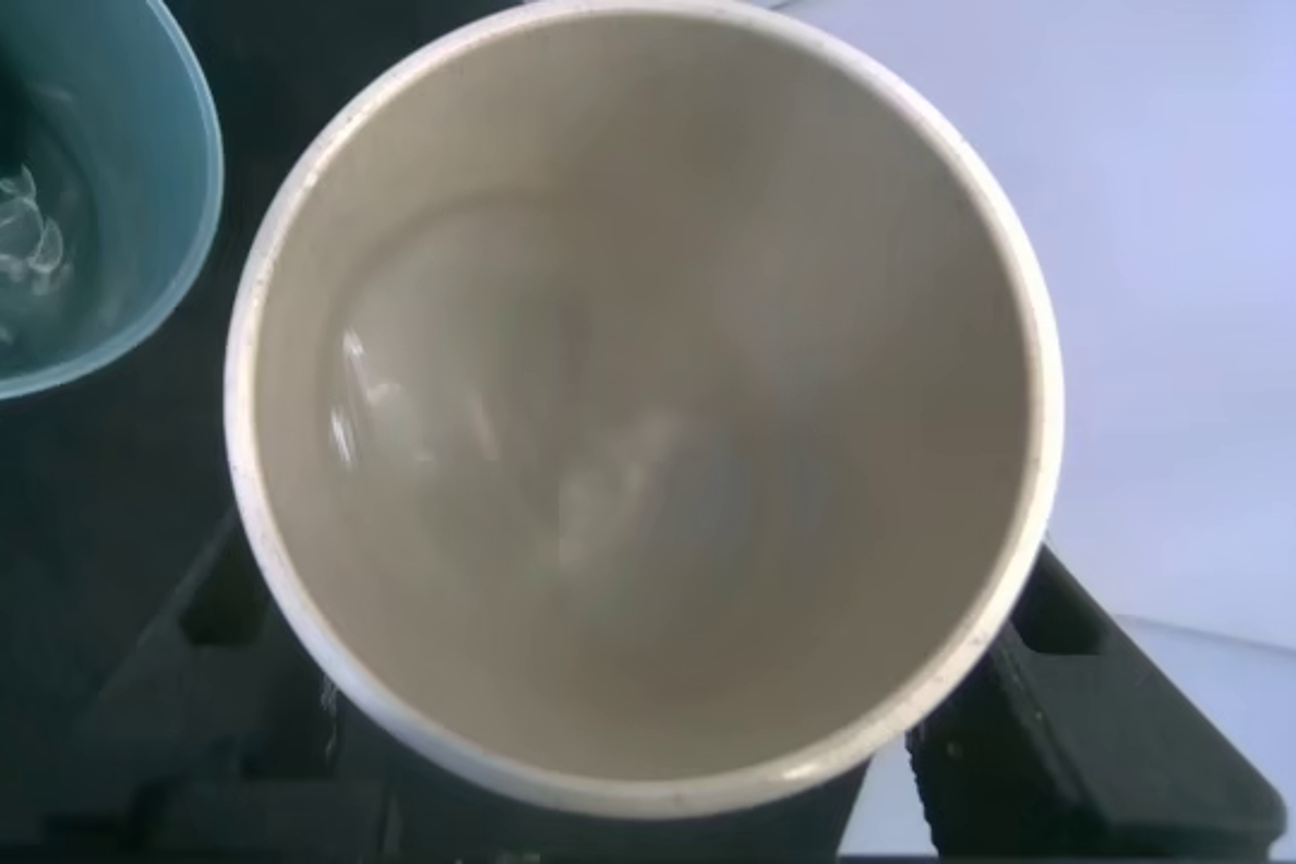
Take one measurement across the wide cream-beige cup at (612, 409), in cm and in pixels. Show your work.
Real size ≈ 7.6 cm
Endpoints: (226, 409), (1062, 409)
Size in pixels = 1062 − 226 = 836 px
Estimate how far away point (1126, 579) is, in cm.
41.3
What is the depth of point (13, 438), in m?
0.190
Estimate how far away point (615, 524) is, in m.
0.123
